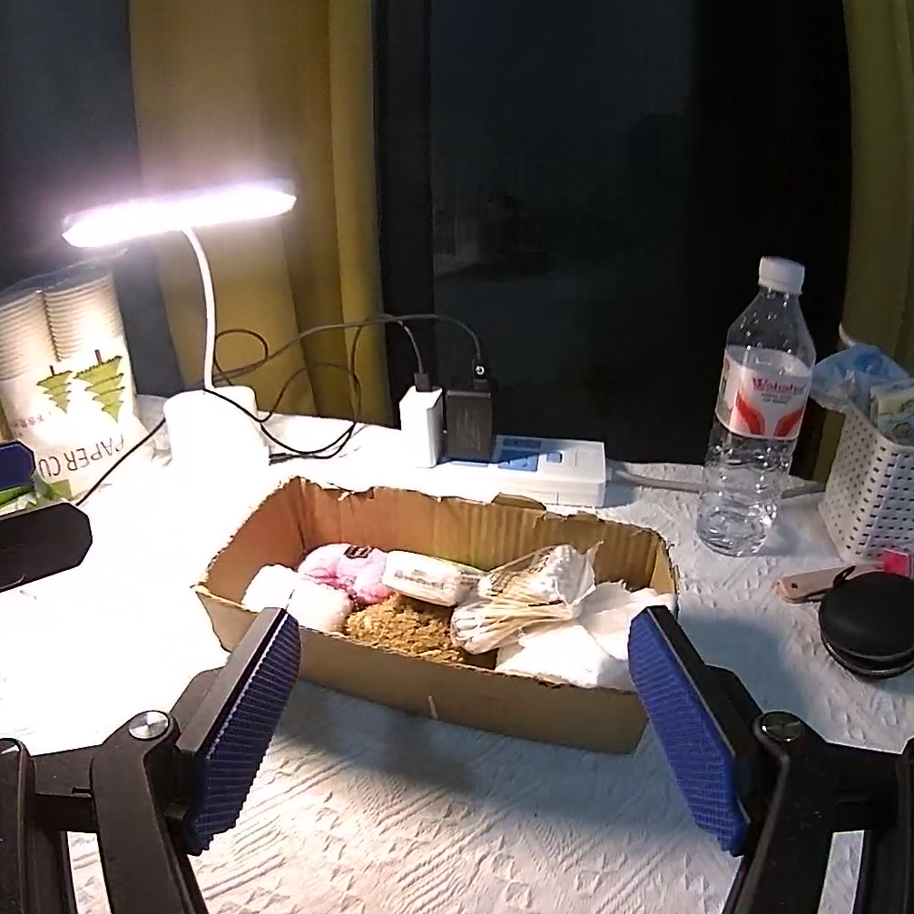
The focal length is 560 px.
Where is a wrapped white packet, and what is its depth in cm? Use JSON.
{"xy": [427, 579], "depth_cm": 31.3}
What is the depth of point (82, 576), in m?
0.371
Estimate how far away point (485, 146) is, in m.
0.730
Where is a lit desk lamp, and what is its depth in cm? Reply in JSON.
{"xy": [209, 414], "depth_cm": 47.7}
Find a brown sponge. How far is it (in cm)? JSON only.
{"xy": [403, 628], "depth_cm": 31.0}
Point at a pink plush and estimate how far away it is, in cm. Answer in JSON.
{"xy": [344, 572], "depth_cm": 34.5}
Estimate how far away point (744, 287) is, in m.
0.831
